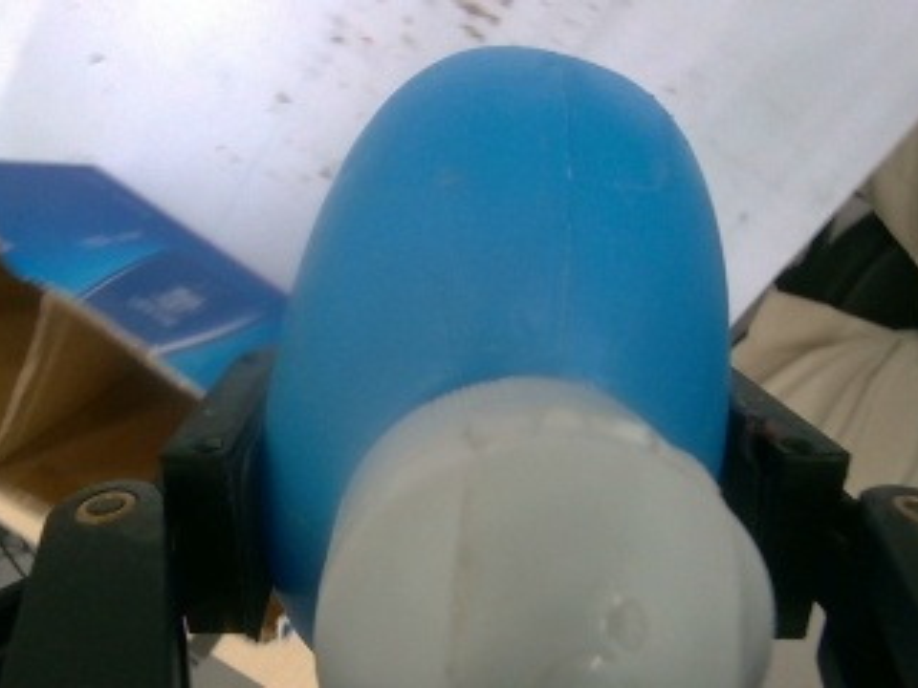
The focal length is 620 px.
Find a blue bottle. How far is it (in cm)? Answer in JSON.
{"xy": [514, 259], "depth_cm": 7.7}
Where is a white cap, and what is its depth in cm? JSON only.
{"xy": [543, 563], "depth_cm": 5.5}
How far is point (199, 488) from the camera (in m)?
0.08
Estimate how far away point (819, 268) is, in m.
0.58
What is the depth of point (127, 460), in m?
0.34
